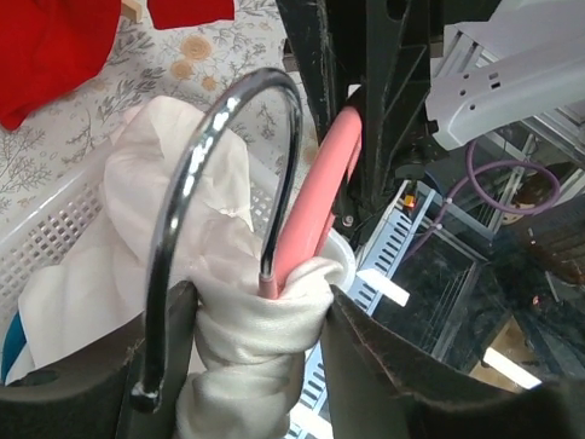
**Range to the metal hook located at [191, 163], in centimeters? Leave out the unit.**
7.9

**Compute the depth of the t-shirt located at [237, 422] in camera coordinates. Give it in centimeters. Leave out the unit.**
11.5

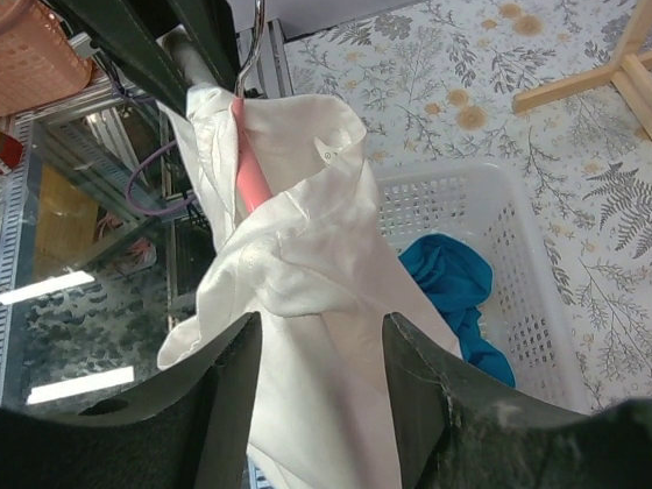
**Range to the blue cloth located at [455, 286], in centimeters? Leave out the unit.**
49.3

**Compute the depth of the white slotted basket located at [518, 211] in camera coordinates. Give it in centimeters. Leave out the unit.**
45.2

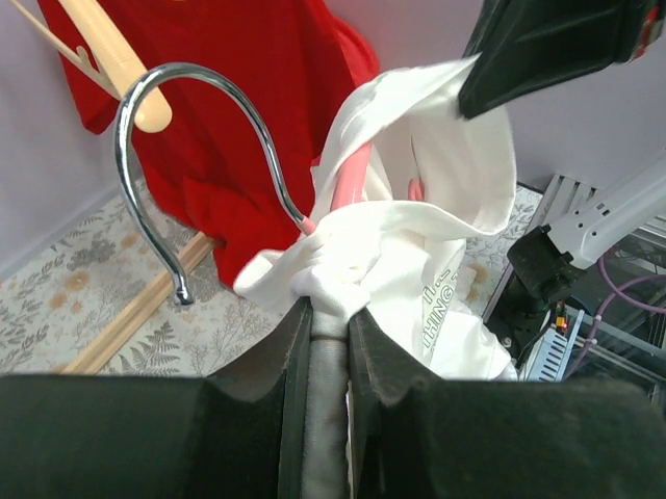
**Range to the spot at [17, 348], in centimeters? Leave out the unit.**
61.2

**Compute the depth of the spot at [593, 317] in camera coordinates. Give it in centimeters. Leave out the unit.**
61.3

